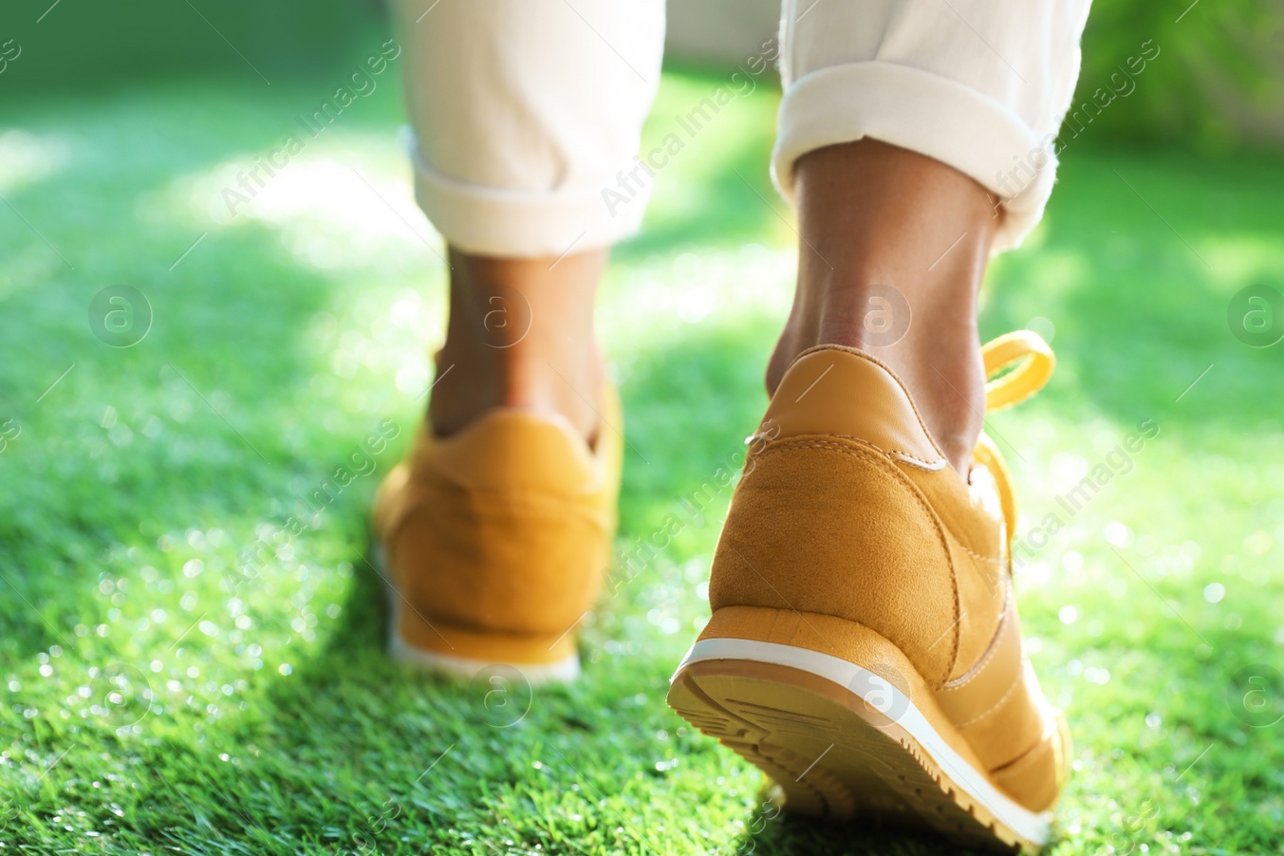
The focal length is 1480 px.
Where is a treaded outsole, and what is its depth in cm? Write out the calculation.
Pixel: (833, 752)
Endpoints: (679, 673), (1036, 852)
Size in pixels = sqrt((1036 - 679)**2 + (852 - 673)**2) = 399 px
Physical size ~ 10.6 cm
Depth = focal length * physical size / size in pixels = 1480 * 10.6 / 399 = 39.3 cm
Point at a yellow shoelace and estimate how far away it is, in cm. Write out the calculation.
Pixel: (1006, 394)
Endpoints: (1008, 551), (1020, 331)
Size in pixels = sqrt((1020 - 1008)**2 + (551 - 331)**2) = 220 px
Physical size ~ 6.7 cm
Depth = focal length * physical size / size in pixels = 1480 * 6.7 / 220 = 45.1 cm
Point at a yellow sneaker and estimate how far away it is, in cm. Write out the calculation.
Pixel: (879, 614)
Endpoints: (828, 344), (920, 823)
Size in pixels = sqrt((920 - 828)**2 + (823 - 344)**2) = 488 px
Physical size ~ 12.8 cm
Depth = focal length * physical size / size in pixels = 1480 * 12.8 / 488 = 38.8 cm
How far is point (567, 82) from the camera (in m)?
0.47
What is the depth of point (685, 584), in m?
0.60
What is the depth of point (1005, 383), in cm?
45.2
